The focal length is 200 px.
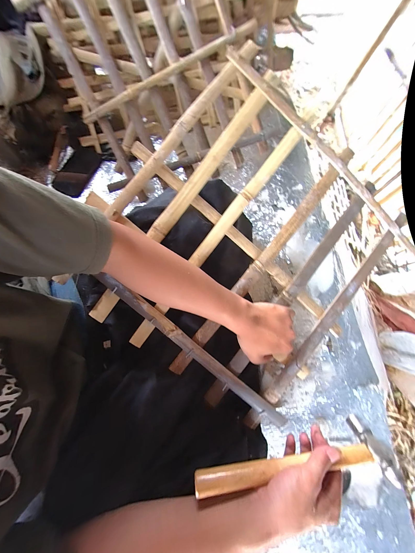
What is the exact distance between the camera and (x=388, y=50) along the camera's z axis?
1.07 metres

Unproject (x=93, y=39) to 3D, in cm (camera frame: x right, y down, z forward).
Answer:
(-29.0, -59.9, 49.8)

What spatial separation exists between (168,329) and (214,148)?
1.057 feet

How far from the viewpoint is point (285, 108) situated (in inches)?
13.95

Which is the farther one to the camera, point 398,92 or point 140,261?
point 398,92

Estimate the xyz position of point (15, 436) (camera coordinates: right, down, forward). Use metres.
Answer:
(-0.218, 0.182, 0.210)

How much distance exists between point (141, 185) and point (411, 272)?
3.937 ft

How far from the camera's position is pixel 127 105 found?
533 millimetres

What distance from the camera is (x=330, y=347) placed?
1.614 ft

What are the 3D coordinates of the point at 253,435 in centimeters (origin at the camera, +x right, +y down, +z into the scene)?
(8.5, 30.0, 36.7)

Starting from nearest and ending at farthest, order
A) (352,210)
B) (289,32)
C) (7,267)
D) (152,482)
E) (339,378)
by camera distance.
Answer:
(7,267)
(152,482)
(352,210)
(339,378)
(289,32)

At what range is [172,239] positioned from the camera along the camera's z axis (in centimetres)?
34.5

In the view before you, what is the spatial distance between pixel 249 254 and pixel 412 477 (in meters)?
1.21

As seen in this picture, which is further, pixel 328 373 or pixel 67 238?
pixel 328 373

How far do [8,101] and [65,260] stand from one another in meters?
0.77

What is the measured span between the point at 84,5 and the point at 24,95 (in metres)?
0.28

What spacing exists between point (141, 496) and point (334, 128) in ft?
6.86

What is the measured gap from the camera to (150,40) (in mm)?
571

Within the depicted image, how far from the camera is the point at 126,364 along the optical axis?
1.138 ft

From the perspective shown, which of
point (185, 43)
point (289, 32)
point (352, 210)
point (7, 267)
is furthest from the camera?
point (289, 32)

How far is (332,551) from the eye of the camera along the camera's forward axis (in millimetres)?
395

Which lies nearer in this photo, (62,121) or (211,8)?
(211,8)

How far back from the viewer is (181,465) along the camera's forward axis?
0.29m
